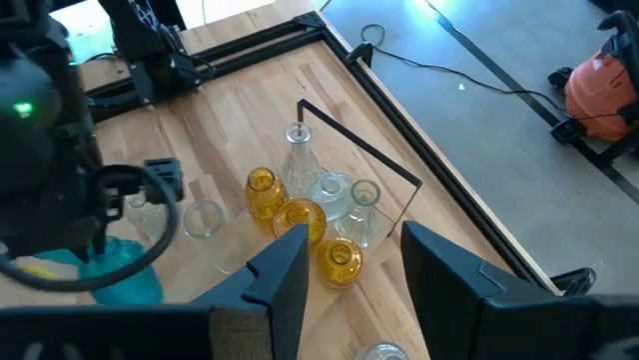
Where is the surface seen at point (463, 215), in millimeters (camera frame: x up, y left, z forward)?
(-63, -244, 573)

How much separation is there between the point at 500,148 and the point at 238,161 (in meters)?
1.524

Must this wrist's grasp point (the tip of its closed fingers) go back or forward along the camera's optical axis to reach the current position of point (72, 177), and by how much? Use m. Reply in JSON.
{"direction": "forward", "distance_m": 0.123}

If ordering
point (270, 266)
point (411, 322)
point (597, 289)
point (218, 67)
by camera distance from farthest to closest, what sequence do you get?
point (597, 289)
point (218, 67)
point (411, 322)
point (270, 266)

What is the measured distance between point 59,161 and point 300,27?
669 mm

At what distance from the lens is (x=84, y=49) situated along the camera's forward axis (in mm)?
748

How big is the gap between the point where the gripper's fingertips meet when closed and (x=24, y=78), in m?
0.210

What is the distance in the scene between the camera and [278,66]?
2.411 ft

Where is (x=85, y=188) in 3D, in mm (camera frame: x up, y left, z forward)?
(-6, 177, 236)

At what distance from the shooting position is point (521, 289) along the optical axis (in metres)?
0.062

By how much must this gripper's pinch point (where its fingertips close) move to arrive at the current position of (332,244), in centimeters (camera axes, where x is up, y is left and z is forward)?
(-6.1, 0.2, 29.0)

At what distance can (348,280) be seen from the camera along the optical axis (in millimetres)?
400

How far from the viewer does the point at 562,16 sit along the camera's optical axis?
2231mm

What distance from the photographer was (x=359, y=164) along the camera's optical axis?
0.618 metres

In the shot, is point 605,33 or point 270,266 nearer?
point 270,266

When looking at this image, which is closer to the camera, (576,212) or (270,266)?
(270,266)

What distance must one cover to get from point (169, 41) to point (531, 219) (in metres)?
1.597

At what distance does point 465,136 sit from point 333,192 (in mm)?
1482

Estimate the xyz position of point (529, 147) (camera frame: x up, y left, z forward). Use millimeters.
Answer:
(170, -1069, 1691)

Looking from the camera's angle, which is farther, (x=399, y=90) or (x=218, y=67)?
(x=399, y=90)

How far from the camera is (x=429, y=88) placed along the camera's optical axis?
188.2 cm

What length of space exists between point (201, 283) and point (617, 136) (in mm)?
1954

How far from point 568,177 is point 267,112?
64.41 inches

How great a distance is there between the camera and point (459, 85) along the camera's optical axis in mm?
1895

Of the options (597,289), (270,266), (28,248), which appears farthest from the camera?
(597,289)

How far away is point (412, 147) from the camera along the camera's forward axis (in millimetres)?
635

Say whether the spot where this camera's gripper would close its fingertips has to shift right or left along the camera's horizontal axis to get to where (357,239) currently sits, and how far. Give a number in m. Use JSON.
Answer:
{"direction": "right", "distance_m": 0.038}
